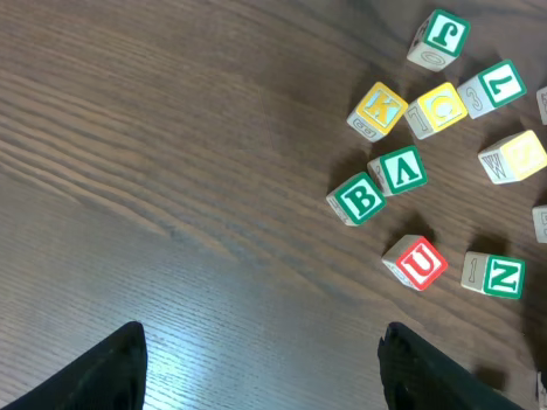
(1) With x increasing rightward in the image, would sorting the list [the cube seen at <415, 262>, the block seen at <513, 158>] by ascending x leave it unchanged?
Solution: yes
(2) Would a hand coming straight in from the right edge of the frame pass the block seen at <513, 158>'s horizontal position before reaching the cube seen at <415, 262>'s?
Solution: yes
